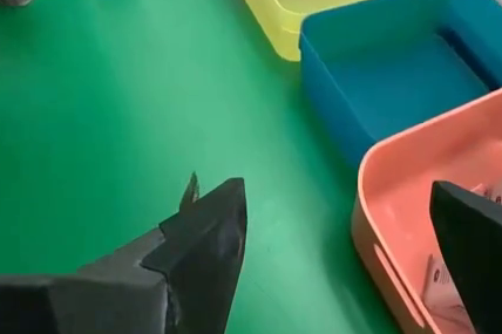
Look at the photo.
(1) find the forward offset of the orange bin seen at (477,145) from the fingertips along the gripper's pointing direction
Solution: 20.4cm
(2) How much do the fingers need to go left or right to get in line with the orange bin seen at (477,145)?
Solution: 13.5cm right
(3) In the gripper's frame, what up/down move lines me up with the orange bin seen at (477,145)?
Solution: 7.1cm down
